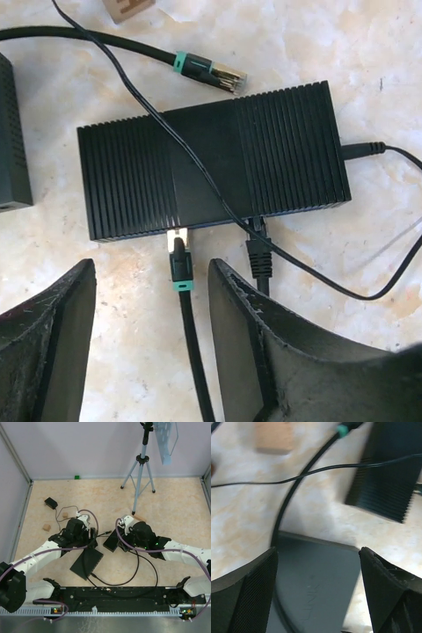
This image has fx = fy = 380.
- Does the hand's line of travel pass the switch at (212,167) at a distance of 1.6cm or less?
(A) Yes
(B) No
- B
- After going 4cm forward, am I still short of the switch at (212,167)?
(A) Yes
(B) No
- A
